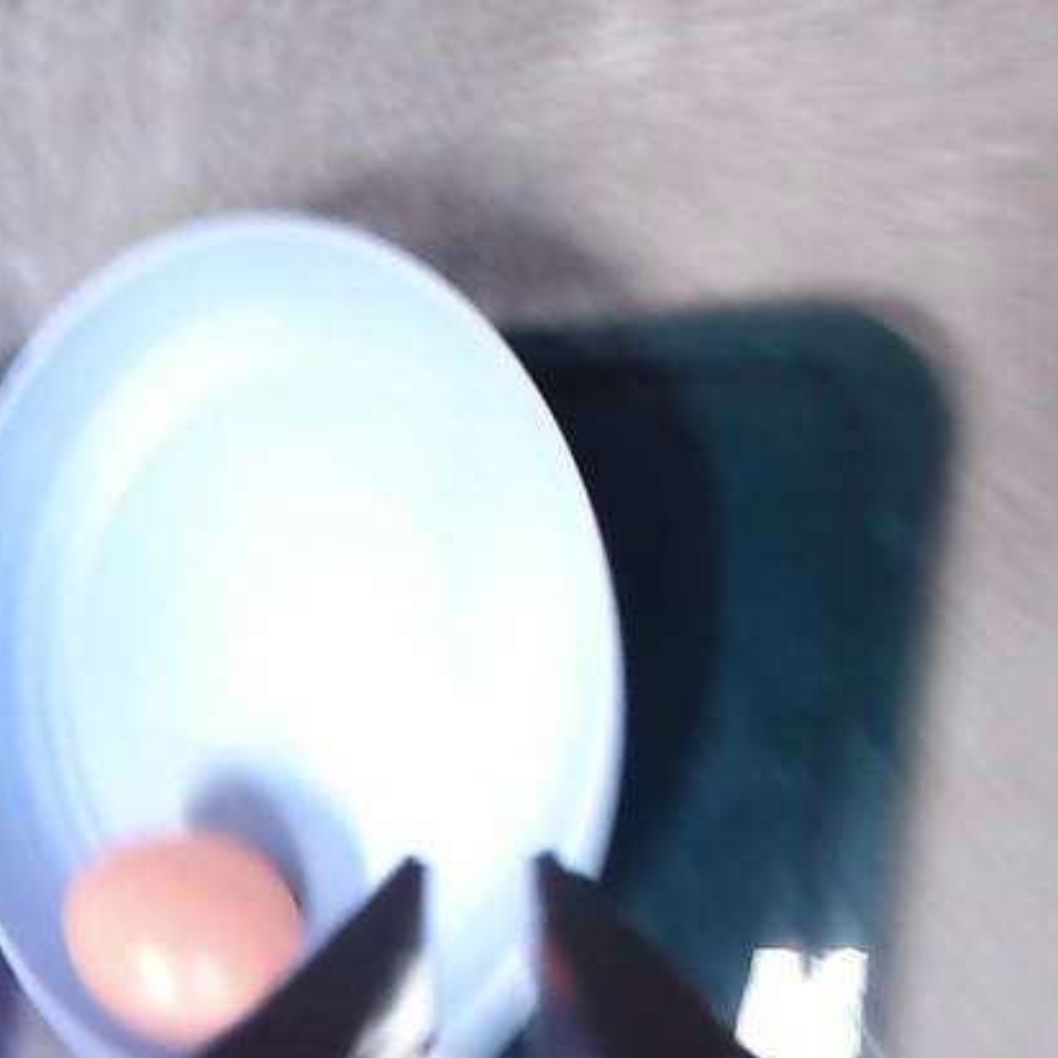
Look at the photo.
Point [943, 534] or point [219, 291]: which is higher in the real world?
Point [219, 291] is higher.
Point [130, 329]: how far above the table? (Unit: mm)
It's 28mm up.
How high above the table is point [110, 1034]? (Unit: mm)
It's 34mm up.
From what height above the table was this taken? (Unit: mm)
It's 218mm up.
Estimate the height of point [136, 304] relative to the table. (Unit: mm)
Its height is 31mm.
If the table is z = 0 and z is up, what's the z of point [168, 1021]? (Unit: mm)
It's 42mm up.
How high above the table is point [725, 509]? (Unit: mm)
It's 0mm up.
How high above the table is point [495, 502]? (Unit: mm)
Its height is 16mm.
